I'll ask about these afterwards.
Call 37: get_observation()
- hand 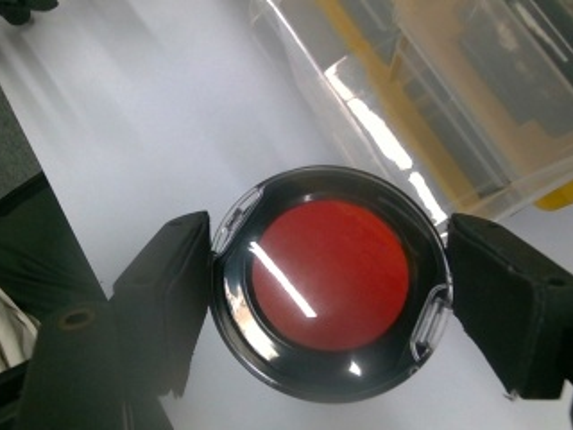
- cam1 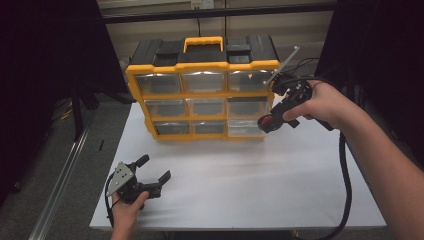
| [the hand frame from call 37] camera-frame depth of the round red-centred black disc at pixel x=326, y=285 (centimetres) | 8.7 |
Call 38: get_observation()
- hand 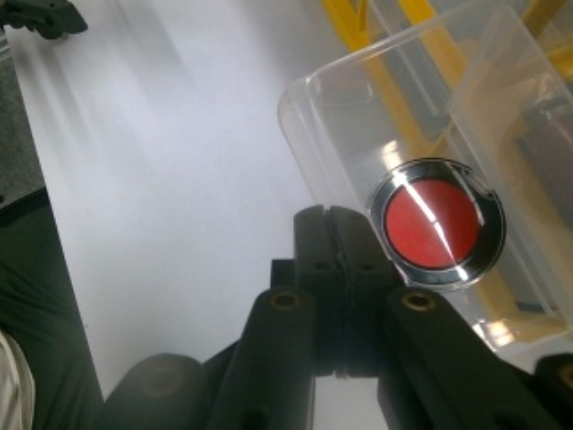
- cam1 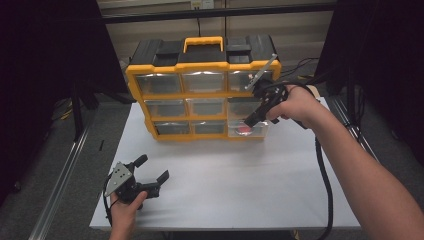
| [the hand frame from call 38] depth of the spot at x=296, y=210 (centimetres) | 31.4 |
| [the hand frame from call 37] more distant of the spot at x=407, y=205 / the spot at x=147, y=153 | spot at x=147, y=153 |
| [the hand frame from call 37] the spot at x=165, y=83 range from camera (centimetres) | 36.3 |
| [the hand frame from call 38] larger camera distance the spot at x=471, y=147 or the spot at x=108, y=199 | spot at x=108, y=199 |
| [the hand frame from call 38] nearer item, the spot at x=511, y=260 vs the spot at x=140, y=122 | spot at x=511, y=260 |
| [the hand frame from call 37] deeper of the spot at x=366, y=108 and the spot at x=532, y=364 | spot at x=366, y=108 |
